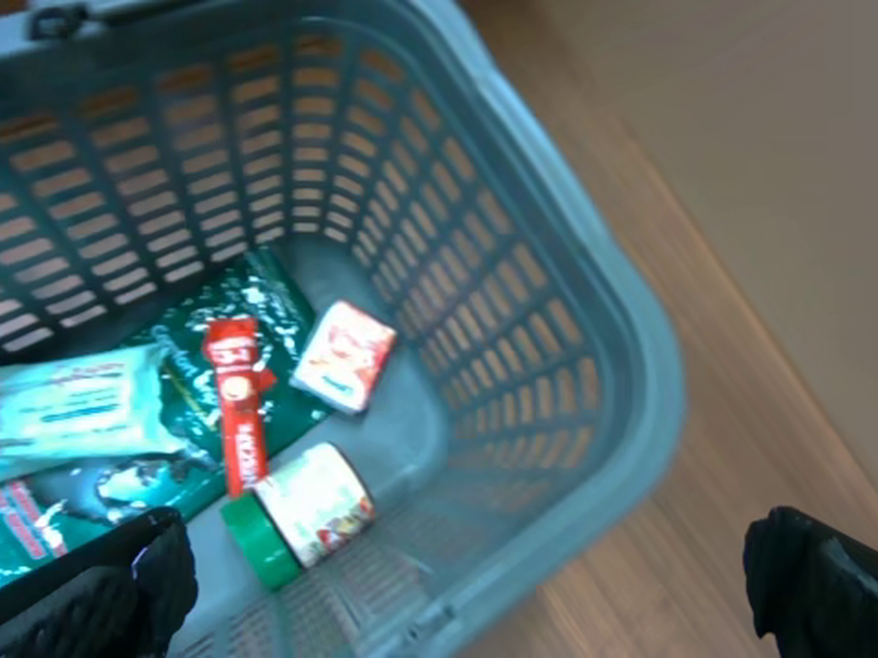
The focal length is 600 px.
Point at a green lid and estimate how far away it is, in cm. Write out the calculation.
Position in the image: (247, 521)
Endpoints: (234, 501), (287, 583)
Apparent size = √((287 - 234)² + (583 - 501)²) = 98 px
Physical size ≈ 6.3 cm
Distance from the camera = focal length × physical size / apparent size = 600 × 6.3 / 98 = 38.6 cm
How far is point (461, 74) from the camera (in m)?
0.296
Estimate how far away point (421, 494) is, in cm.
44.7
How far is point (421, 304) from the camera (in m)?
0.440
